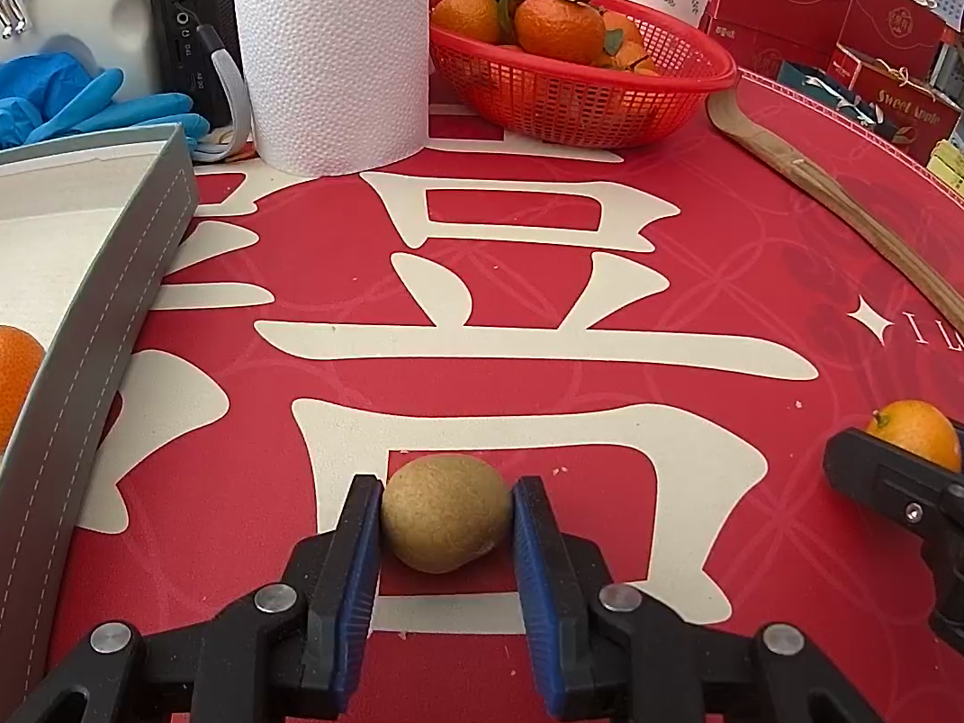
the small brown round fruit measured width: 2.7 cm
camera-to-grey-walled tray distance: 12.8 cm
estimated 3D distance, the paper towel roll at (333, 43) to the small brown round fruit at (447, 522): 16.0 cm
